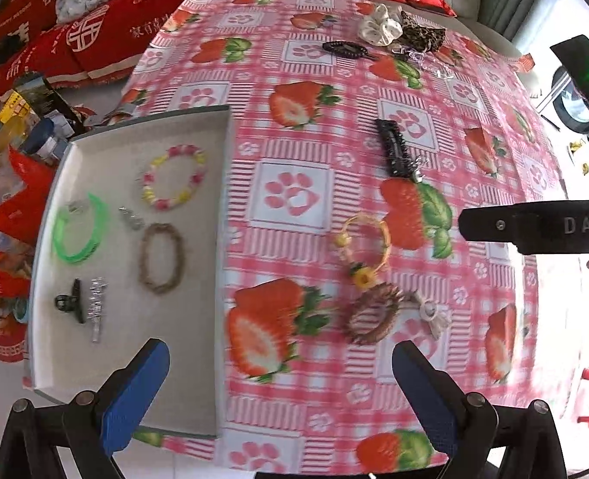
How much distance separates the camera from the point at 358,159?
0.26m

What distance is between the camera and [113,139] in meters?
0.24

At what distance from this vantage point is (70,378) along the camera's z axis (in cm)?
17.2

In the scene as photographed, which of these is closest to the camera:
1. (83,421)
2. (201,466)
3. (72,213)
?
(83,421)

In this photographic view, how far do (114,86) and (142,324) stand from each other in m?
1.41

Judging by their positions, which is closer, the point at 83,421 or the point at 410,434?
the point at 83,421

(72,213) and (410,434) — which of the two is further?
(72,213)

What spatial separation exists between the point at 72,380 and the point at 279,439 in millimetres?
217

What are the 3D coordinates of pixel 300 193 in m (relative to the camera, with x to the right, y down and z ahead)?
(0.006, -0.043, 0.246)

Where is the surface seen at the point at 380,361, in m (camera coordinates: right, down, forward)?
(0.075, 0.103, 0.206)

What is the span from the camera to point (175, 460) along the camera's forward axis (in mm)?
603

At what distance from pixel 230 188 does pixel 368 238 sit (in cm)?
13.6

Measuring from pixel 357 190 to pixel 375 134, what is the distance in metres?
0.08

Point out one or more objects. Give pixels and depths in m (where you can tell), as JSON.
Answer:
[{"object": "green bangle", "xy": [79, 232]}, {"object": "pink-and-yellow bead bracelet", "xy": [174, 178]}, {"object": "silver clip", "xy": [96, 302], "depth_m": 0.197}, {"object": "yellow bracelet", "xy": [365, 245]}, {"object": "brown tasselled bracelet", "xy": [374, 317]}, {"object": "white tray", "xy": [120, 358], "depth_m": 0.186}]

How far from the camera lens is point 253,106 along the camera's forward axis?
28.1 centimetres

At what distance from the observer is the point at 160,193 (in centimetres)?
23.4

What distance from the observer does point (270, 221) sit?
0.776 feet

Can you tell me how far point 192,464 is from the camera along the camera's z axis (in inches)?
23.93
